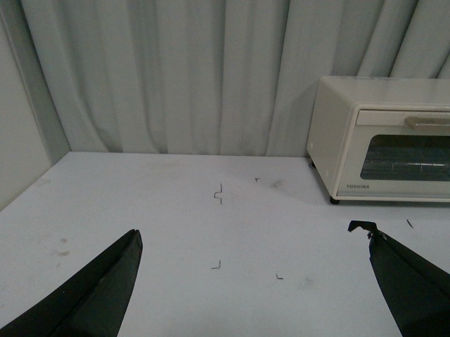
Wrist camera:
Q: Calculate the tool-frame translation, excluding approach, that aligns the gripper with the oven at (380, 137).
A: Shift 242 mm right and 106 mm down.
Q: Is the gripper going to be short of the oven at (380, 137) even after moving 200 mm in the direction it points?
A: yep
